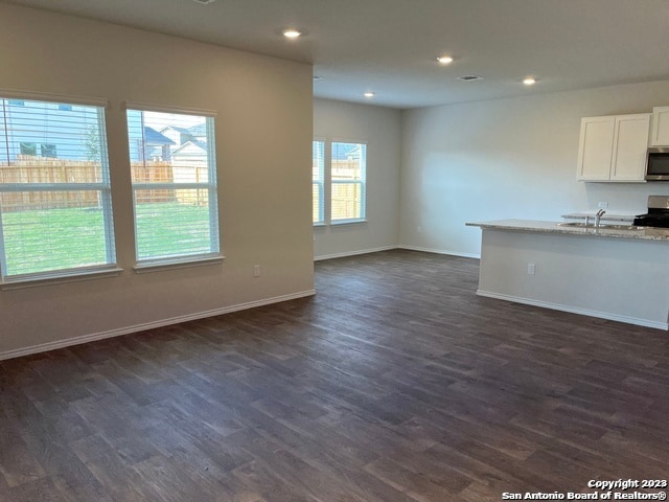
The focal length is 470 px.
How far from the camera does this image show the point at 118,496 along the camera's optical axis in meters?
2.09

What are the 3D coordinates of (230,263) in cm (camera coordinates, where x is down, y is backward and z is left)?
(13, -489, 108)

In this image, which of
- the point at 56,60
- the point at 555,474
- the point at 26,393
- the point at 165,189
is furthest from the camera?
the point at 165,189

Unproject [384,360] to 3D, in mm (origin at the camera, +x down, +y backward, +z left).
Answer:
(853, -3666, -388)

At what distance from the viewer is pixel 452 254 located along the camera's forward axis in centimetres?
860

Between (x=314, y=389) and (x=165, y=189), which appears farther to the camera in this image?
(x=165, y=189)

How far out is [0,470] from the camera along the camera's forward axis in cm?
228

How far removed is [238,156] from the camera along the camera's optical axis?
4.81 meters

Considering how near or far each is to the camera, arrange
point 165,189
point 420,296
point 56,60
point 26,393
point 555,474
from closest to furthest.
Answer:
point 555,474 → point 26,393 → point 56,60 → point 165,189 → point 420,296

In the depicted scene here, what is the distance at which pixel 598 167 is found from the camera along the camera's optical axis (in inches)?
250

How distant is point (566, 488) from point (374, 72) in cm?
477

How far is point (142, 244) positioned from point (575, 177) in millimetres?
6001

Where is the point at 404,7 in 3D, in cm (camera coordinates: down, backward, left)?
(-176, -341, -50)

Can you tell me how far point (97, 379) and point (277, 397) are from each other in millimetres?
1332

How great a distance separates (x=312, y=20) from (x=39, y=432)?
3.39 metres

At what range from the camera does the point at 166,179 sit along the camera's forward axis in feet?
14.5

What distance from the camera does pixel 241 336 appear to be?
4.21 metres

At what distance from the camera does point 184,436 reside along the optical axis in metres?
2.58

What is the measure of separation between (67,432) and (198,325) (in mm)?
1925

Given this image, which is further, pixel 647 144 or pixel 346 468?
pixel 647 144

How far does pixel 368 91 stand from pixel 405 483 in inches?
232

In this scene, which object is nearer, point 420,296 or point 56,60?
point 56,60

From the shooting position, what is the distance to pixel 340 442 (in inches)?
99.3
